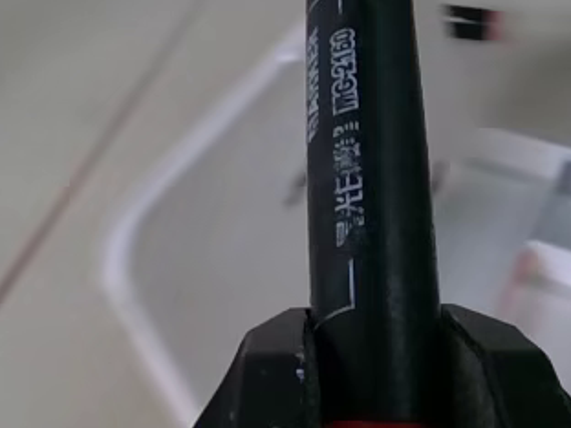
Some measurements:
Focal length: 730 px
### Range to the red marker near 361,147?
101 mm

### What's the difference between how far the spot at pixel 372,169 is and how far the spot at pixel 297,417 is from the camera?
33 mm

### Depth estimate for the spot at pixel 506,222, please.
297 mm

### what depth is the spot at pixel 474,417 at
73 mm

### camera to the spot at pixel 355,165 distance pls
100 mm

### Which of these two is further from the camera: the spot at pixel 41,390, the spot at pixel 409,238?
the spot at pixel 41,390

### I need the actual distance from the spot at pixel 409,238 to the red marker near 361,147, not the on-screen one.
15 mm

